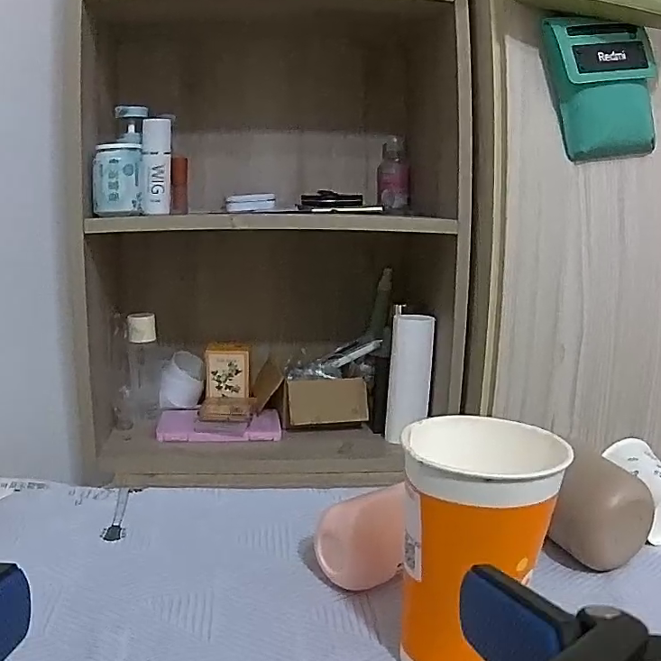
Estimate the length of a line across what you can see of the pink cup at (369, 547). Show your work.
Actual size ≈ 6.1 cm
Edges: (353, 497), (381, 585)
Apparent size = √((381 − 353)² + (585 − 497)²) = 92 px
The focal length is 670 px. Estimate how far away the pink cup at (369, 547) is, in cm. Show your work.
Distance from the camera = focal length × actual size / apparent size = 670 × 6.1 / 92 = 44.4 cm
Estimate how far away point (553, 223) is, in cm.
71.8
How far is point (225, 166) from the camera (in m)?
1.022
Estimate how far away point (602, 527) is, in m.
0.421
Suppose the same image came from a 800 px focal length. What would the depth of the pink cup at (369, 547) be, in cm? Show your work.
Distance from the camera = focal length × actual size / apparent size = 800 × 6.1 / 92 = 53.0 cm
